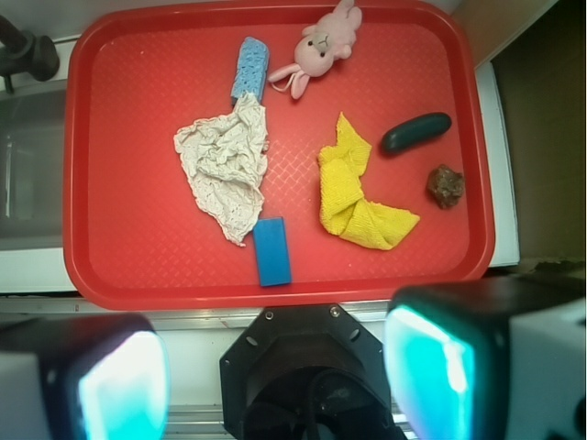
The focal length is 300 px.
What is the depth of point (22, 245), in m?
0.307
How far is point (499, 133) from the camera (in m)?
0.309
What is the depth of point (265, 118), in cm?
30.2
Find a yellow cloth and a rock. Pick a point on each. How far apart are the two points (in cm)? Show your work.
Yellow cloth: at (358, 197), depth ≈ 27.3 cm
Rock: at (446, 186), depth ≈ 27.0 cm
Gap in the image plane ≈ 8.2 cm
Depth gap = 27.3 - 27.0 = 0.3 cm
Straight-line distance = sqrt(gap in the image plane^2 + depth gap^2) = sqrt(8.2^2 + 0.3^2) = 8.2 cm
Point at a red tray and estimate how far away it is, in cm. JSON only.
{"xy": [111, 275], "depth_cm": 29.5}
